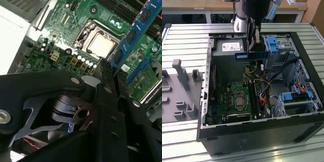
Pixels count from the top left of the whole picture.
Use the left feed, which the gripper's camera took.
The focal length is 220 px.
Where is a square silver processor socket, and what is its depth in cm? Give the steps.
Position in the image: (100, 43)
Edges: (89, 52), (105, 28)
Size in pixels = sqrt((105 - 89)^2 + (52 - 28)^2) = 29 px
Actual size: about 4.5 cm
Distance from the camera = focal length * actual size / size in pixels = 220 * 4.5 / 29 = 34.1 cm
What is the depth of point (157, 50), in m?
0.344
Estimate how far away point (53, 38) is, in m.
0.334
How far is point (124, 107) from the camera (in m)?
0.126
